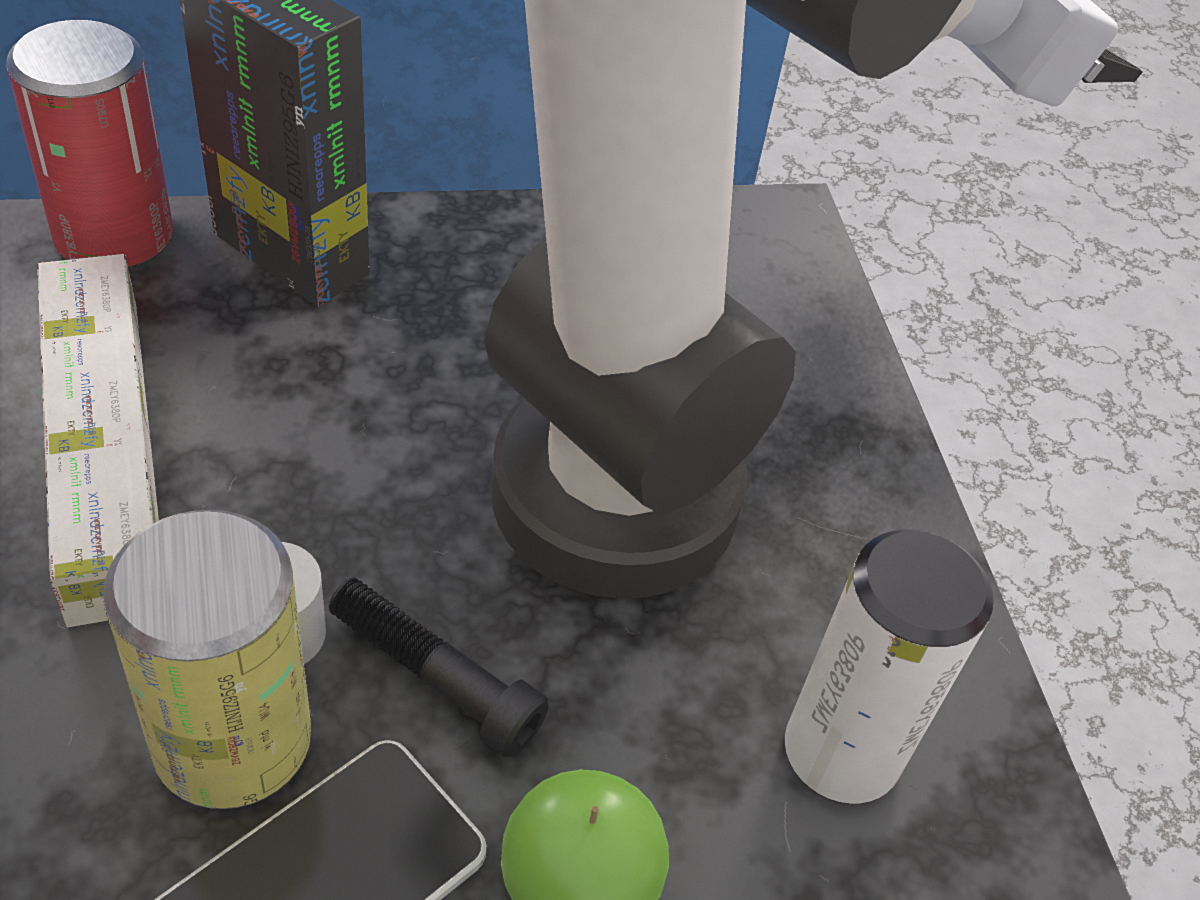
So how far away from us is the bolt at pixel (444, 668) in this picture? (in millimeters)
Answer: 580mm
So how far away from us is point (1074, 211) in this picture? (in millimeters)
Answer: 2373mm
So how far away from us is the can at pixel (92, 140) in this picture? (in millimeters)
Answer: 684mm
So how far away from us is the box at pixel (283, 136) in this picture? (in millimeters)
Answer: 677mm
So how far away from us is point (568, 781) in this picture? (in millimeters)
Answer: 518mm
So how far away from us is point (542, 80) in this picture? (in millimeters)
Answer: 452mm
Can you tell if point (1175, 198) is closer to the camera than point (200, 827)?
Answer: no
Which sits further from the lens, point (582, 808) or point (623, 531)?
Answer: point (623, 531)
